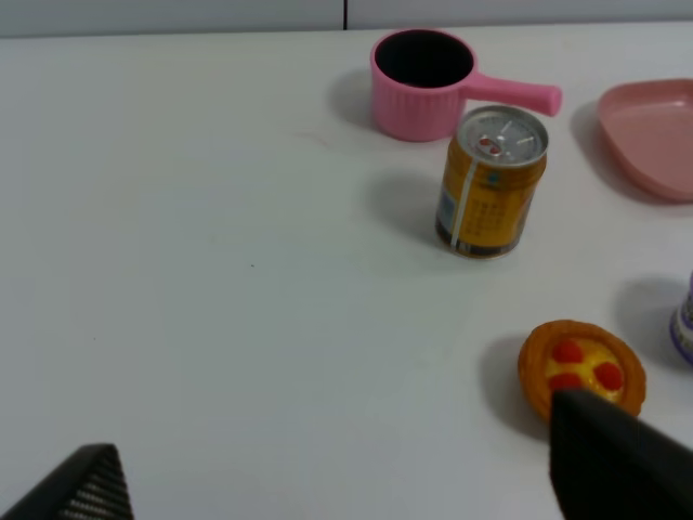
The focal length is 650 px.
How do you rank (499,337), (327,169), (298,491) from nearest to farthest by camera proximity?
(298,491)
(499,337)
(327,169)

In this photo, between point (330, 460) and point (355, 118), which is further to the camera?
point (355, 118)

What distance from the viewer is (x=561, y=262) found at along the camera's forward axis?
491mm

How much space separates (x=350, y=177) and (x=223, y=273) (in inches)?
5.46

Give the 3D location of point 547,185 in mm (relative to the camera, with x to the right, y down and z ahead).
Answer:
(160, -64, 542)

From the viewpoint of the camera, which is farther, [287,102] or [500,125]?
[287,102]

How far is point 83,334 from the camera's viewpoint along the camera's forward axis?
443mm

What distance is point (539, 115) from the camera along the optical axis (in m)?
0.598

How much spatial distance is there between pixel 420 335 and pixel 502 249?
9.3cm

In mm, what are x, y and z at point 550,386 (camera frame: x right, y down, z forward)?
(117, 72, 391)

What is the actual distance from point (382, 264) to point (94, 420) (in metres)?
0.219

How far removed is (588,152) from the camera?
56.9 cm

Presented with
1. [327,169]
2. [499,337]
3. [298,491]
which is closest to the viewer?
[298,491]

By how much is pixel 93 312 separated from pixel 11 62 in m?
0.327

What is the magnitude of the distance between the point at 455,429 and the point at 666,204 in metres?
0.269

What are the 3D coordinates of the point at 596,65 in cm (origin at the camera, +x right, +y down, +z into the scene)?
(23.9, -19.4, 64.9)

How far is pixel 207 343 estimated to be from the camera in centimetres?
44.0

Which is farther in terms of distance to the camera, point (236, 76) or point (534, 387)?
point (236, 76)

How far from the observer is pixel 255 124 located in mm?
587

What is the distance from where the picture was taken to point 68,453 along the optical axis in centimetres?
39.0

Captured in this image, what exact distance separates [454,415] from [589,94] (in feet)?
1.195

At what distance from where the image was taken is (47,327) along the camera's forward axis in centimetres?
44.6

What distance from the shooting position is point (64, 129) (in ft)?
1.887
